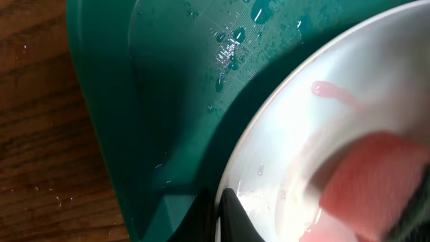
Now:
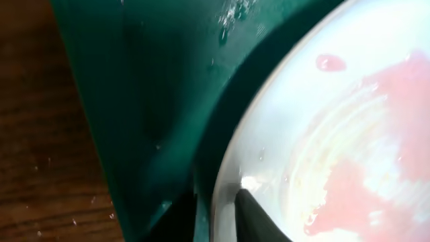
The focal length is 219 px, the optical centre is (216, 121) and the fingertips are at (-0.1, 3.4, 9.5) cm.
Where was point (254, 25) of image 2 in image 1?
[245, 72]
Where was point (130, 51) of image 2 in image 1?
[140, 97]
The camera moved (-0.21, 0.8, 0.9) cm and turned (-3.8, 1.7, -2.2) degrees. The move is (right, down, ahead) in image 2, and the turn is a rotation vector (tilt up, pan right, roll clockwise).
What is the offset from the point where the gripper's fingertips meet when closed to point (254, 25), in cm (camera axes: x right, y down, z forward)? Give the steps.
Match in image 1: (245, 72)
Lens distortion: small
With the camera's turn undone = (245, 72) rotated by (3.8, -1.7, 2.2) degrees = (241, 58)
Parallax in y = 58 − 25 = 33 px
Pixels from centre = 58 − 121 = -63 px
Depth = (focal length × move down − pixels from centre × move ahead) / parallax = (219 × 0.8 − (-63) × 0.9) / 33 = (175.2 − (-56.7)) / 33 = 231.9 / 33 = 7.0 cm
Right of the camera = (x − centre x) × depth / focal length = (254 − 216) × 7.0 / 219 = 1.2 cm
Down from the camera = (y − centre y) × depth / focal length = (25 − 121) × 7.0 / 219 = -3.1 cm
Offset = (right, down, depth) − fingertips = (1.2, -3.1, 7.0) − (-0.1, 3.4, 9.5) = (1.3, -6.5, -2.5) cm
If I closed now, would that point be between the fingertips? no
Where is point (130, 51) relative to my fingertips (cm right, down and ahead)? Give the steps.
Match in image 1: (140, 97)
Lens distortion: small
With the camera's turn undone = (140, 97) rotated by (3.8, -1.7, 2.2) degrees = (133, 79)
Parallax in y = 79 − 51 = 28 px
Pixels from centre = 79 − 121 = -42 px
Depth = (focal length × move down − pixels from centre × move ahead) / parallax = (219 × 0.8 − (-42) × 0.9) / 28 = (175.2 − (-37.8)) / 28 = 213 / 28 = 7.6 cm
Right of the camera = (x − centre x) × depth / focal length = (130 − 216) × 7.6 / 219 = -3.0 cm
Down from the camera = (y − centre y) × depth / focal length = (51 − 121) × 7.6 / 219 = -2.4 cm
Offset = (right, down, depth) − fingertips = (-3.0, -2.4, 7.6) − (-0.1, 3.4, 9.5) = (-2.9, -5.8, -1.9) cm
If I closed now, would that point be between the fingertips? no
